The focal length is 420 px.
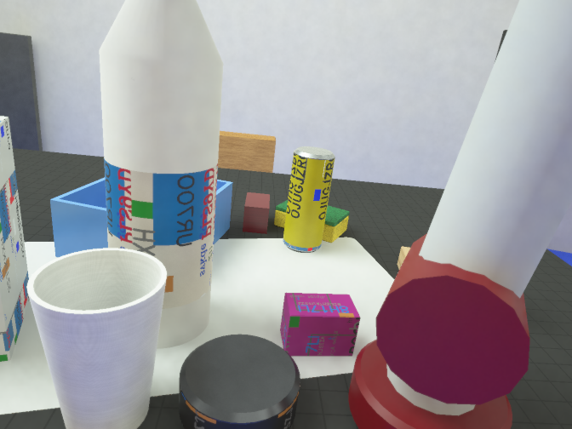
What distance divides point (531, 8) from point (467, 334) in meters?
0.17

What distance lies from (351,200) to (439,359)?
21.82 inches

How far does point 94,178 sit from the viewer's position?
0.74m

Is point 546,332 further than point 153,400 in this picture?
Yes

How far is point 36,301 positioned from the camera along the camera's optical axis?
0.22m

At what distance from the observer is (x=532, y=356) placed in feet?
1.33

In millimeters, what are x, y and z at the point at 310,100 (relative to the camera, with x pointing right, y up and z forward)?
(163, 761, 2796)

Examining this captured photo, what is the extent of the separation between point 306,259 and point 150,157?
0.29m

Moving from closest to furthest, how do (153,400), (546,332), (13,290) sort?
(153,400) < (13,290) < (546,332)

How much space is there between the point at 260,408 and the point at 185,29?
0.25m

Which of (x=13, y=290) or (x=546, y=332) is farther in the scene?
(x=546, y=332)

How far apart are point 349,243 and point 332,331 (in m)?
0.25

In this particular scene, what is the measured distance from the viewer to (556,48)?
19.5 cm

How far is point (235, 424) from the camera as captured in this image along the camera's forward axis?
25.8cm

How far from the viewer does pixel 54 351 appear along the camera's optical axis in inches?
9.22

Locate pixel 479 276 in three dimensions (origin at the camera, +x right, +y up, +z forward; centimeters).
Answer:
(11.0, -3.5, 23.6)

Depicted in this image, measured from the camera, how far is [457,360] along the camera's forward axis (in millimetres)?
244

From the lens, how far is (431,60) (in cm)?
255.4

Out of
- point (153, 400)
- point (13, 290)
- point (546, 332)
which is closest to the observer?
point (153, 400)

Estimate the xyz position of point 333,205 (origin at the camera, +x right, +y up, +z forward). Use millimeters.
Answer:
(85, 16, 751)

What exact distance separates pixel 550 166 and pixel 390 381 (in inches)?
7.08

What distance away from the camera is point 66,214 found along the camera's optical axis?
1.487 ft
